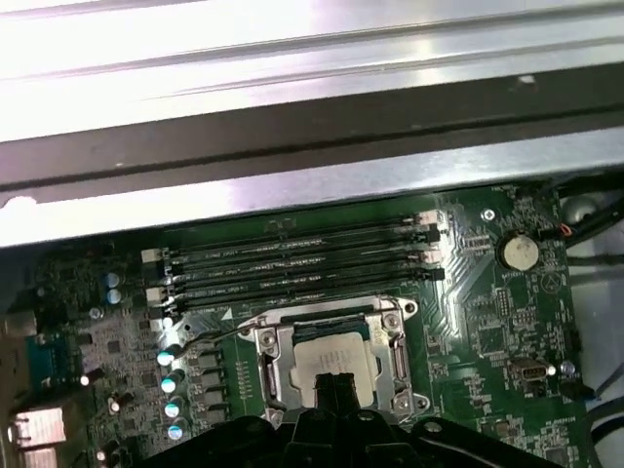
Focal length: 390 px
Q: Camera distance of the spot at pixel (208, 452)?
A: 9.3 cm
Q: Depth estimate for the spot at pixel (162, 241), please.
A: 21.6 cm
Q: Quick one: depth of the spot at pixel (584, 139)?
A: 6.9 cm
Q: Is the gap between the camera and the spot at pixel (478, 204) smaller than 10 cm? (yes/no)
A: no
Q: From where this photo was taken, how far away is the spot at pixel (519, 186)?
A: 22.2 cm
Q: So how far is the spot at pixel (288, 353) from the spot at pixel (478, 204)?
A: 13.7 cm
